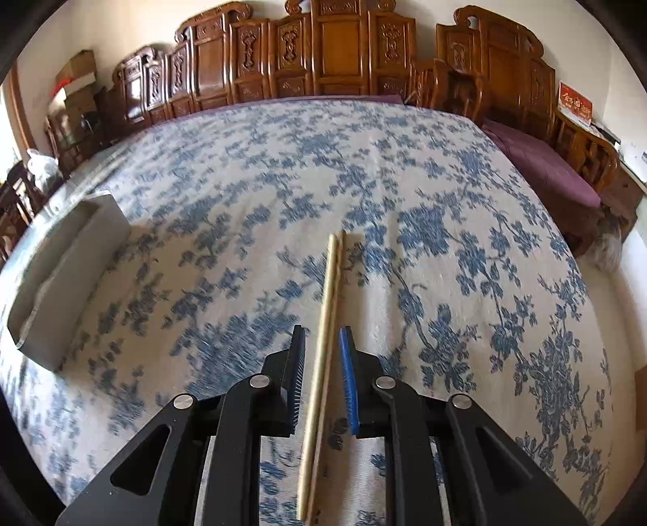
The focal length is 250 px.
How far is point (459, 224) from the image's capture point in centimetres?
20.4

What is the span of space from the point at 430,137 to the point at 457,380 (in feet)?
1.23

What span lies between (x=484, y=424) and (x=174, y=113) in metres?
1.75

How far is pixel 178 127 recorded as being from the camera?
516 mm

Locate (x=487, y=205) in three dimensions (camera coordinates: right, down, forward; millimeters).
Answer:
(182, -74, 223)

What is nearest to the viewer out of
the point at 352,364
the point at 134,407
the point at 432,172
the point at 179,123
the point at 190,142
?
the point at 352,364

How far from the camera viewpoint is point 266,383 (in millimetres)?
76

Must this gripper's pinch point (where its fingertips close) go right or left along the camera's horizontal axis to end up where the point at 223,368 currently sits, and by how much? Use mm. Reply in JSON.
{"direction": "left", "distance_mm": 62}

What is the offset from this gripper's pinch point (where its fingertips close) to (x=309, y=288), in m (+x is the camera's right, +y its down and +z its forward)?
(-0.010, -0.026, 0.042)

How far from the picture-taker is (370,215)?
0.21m

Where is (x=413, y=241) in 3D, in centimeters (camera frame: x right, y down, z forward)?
(7.5, -2.6, 19.3)

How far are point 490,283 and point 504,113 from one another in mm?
1253

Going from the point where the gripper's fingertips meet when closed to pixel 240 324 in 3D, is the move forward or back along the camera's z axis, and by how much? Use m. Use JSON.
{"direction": "forward", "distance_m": 0.027}

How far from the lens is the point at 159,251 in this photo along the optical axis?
8.13 inches

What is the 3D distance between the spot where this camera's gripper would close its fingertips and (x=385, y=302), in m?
0.05

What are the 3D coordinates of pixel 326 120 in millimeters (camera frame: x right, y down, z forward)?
(8, -275, 390)

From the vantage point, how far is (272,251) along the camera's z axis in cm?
19.5

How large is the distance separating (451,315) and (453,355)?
0.03m

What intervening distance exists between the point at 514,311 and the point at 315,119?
0.43 meters

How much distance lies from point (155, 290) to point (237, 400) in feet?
0.53

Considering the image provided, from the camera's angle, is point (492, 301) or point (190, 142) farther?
point (190, 142)

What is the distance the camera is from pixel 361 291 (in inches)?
6.57

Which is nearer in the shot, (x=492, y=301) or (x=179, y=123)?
(x=492, y=301)

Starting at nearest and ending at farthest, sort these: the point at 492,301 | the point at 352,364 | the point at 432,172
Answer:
the point at 352,364 < the point at 492,301 < the point at 432,172

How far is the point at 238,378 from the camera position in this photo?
0.13 m

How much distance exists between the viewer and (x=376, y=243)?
0.631 feet

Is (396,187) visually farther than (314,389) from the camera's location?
Yes
